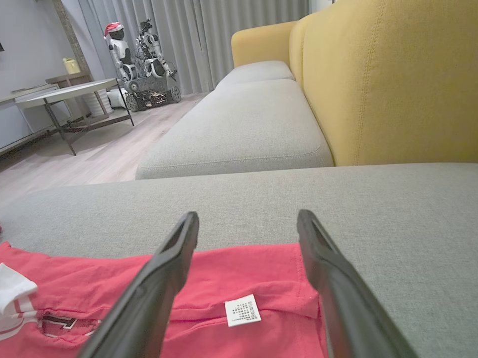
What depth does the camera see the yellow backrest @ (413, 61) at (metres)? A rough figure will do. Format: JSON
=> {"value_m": 0.43}
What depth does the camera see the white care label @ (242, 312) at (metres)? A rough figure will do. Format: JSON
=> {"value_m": 0.20}
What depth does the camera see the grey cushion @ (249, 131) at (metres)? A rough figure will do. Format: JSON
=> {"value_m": 0.71}
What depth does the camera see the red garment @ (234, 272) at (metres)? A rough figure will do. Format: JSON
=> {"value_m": 0.25}
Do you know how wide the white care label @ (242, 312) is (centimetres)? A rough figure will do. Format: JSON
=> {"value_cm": 3}
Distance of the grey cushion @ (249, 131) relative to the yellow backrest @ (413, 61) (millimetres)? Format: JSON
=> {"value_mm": 408}
